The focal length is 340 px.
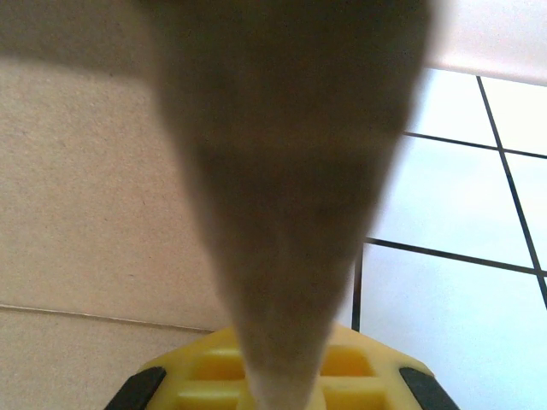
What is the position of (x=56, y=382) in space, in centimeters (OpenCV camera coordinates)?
(-9.1, 7.3, 14.0)

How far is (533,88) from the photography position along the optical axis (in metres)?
0.29

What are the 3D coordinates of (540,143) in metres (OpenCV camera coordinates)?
(0.201, -0.049, 0.251)

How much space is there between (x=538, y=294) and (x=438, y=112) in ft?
0.49

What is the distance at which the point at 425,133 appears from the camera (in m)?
0.25

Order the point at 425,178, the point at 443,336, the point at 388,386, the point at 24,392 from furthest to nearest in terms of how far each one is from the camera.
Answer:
the point at 425,178, the point at 443,336, the point at 24,392, the point at 388,386

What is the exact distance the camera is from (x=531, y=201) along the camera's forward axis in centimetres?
21.6

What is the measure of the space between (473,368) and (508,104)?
22.7 centimetres

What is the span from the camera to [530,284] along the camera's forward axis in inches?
7.09

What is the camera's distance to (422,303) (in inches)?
6.71

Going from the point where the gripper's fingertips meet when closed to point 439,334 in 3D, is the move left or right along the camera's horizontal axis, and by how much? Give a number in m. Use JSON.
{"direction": "right", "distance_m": 0.078}

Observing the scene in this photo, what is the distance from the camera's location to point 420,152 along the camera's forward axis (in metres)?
0.24

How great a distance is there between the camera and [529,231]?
0.20 meters

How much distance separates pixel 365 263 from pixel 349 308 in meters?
0.03

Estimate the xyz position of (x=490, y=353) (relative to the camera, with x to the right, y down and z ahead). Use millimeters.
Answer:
(102, 68, 157)

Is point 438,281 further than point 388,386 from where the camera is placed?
Yes

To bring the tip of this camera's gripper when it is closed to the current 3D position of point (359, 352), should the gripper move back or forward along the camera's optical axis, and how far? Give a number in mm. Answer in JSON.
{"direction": "back", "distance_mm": 24}

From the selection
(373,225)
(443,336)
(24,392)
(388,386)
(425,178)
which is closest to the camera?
(388,386)

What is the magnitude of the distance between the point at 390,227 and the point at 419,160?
0.07 metres

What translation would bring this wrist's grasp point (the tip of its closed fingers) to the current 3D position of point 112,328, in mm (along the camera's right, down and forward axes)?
(-76, 21, 62)

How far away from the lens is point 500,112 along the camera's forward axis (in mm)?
270

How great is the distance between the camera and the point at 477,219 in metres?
0.20

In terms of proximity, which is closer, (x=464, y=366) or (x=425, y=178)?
(x=464, y=366)

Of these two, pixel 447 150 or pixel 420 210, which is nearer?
pixel 420 210

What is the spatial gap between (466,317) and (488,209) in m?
0.08

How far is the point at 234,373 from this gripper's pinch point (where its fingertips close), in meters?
0.02

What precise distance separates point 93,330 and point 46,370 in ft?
0.07
